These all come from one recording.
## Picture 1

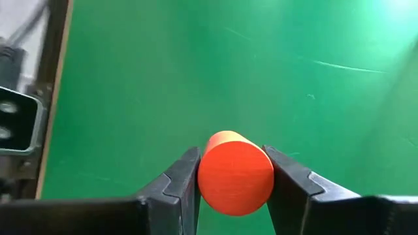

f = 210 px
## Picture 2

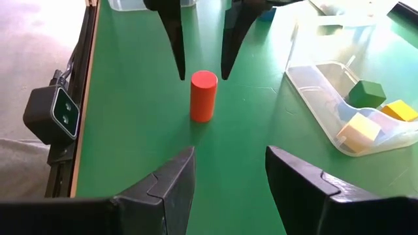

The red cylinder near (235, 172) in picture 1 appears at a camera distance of 3 inches.
